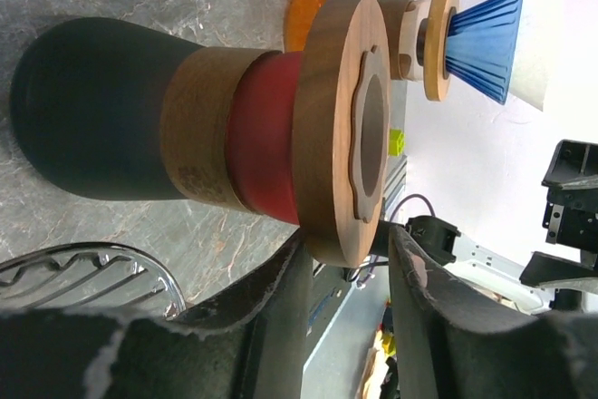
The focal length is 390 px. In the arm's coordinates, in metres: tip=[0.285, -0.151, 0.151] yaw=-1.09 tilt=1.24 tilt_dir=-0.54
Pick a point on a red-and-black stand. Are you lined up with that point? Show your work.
Red-and-black stand: pixel (100, 127)
Going straight down, the gripper lands at: (238, 211)
Error right in the image ≈ -0.016 m
Error up in the image ≈ 0.036 m
Image right, in the arm's axes = (cos(yaw), sin(yaw)) = (cos(-1.09), sin(-1.09)) = (0.462, -0.887)
Image up, in the arm's axes = (-sin(yaw), cos(yaw)) = (0.887, 0.462)
Move = error right × image right + error up × image up = -0.016 × (0.462, -0.887) + 0.036 × (0.887, 0.462) = (0.025, 0.031) m
Goal = tip + move = (0.285, -0.151) + (0.025, 0.031) = (0.310, -0.120) m
Length of the move = √(0.025² + 0.031²) = 0.040 m
Lined up (within 0.02 m)? 0.040 ≥ 0.02, so no
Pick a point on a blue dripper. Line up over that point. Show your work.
Blue dripper: pixel (485, 41)
Going straight down, the gripper lands at: (238, 211)
Error right in the image ≈ 0.212 m
Error up in the image ≈ 0.065 m
Image right, in the arm's axes = (cos(yaw), sin(yaw)) = (cos(-1.09), sin(-1.09)) = (0.462, -0.887)
Image up, in the arm's axes = (-sin(yaw), cos(yaw)) = (0.887, 0.462)
Move = error right × image right + error up × image up = 0.212 × (0.462, -0.887) + 0.065 × (0.887, 0.462) = (0.156, -0.158) m
Goal = tip + move = (0.285, -0.151) + (0.156, -0.158) = (0.441, -0.309) m
Length of the move = √(0.156² + (-0.158)²) = 0.222 m
Lined up before moving (within 0.02 m)? 0.222 ≥ 0.02, so no
